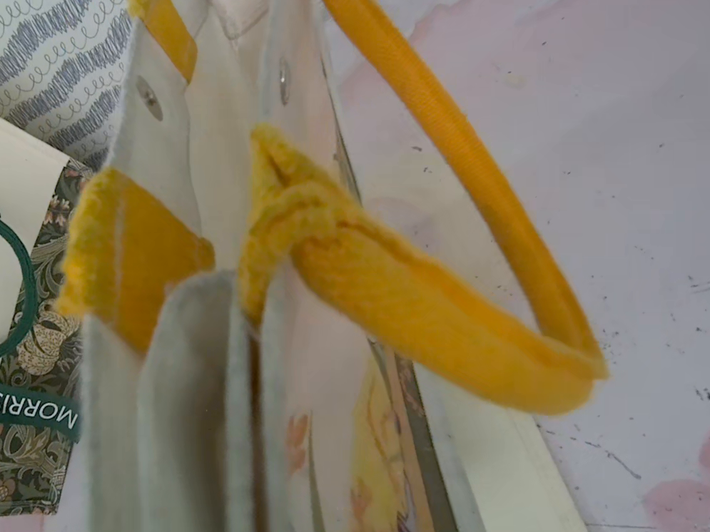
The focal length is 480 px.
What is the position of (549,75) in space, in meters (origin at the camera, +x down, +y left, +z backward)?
(-0.143, -0.148, -0.429)

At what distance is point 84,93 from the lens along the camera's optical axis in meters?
0.484

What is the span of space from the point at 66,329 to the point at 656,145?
54.1cm

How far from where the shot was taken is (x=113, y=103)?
511mm

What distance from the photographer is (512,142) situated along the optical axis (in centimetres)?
42.1

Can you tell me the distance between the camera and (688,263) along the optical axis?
0.364 meters

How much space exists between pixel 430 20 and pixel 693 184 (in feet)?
0.806

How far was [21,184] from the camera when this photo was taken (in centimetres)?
41.7

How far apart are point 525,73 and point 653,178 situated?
0.121 metres

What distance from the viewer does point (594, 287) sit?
374 mm

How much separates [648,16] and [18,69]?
562 millimetres

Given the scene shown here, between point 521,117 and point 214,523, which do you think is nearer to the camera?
point 214,523

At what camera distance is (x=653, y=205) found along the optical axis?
0.380 meters

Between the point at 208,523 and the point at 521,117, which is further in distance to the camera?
the point at 521,117

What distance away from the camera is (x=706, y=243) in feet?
1.197

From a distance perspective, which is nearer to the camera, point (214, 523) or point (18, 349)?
point (214, 523)

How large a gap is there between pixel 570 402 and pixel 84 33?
0.517 meters

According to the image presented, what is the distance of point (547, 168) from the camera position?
407 mm

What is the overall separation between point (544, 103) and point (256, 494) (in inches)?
16.68

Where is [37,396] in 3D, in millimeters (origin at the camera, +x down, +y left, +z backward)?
(125, 316, -425)

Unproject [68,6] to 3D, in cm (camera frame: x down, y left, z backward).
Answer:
(-23.8, 27.7, -40.5)
